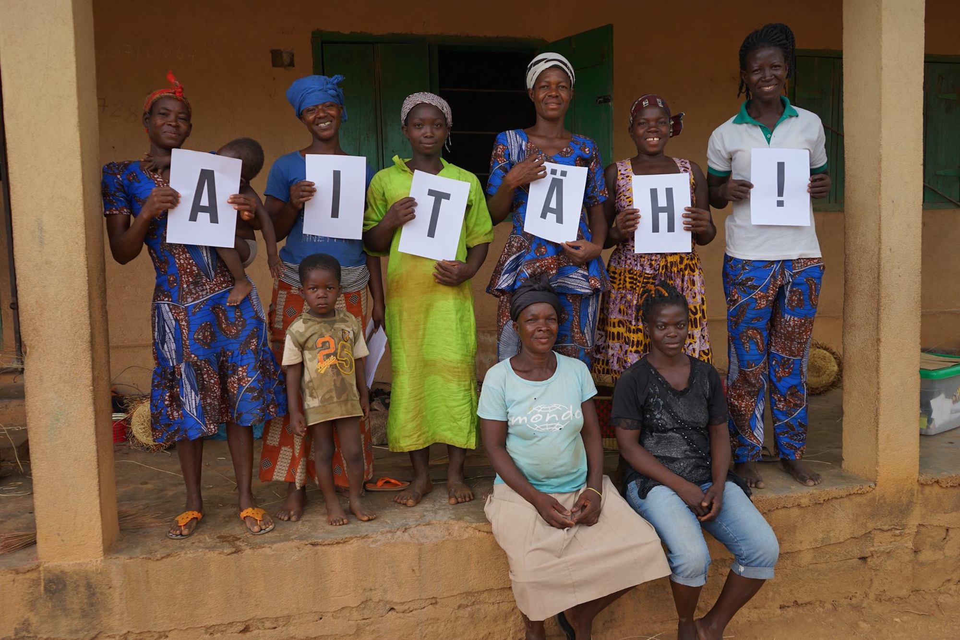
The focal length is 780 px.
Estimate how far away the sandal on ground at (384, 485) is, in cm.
365.2
